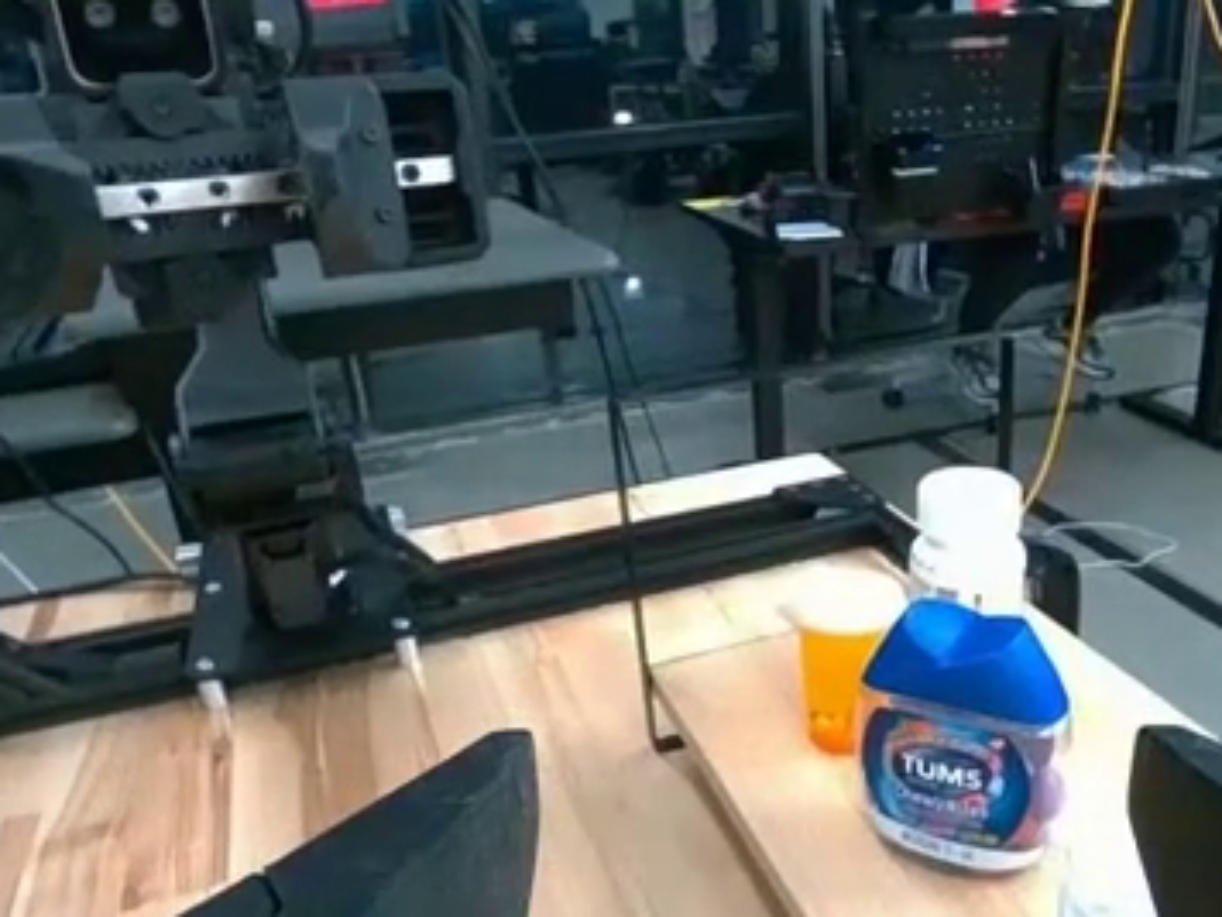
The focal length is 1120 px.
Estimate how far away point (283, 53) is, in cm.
37.1
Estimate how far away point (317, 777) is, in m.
0.548
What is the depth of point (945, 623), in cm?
37.3
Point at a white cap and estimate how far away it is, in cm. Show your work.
Position in the image: (966, 496)
Endpoints: (918, 508), (1021, 508)
Apparent size = 1021 - 918 = 103 px
True size ≈ 4.3 cm
Depth = focal length * true size / apparent size = 1120 * 4.3 / 103 = 46.8 cm
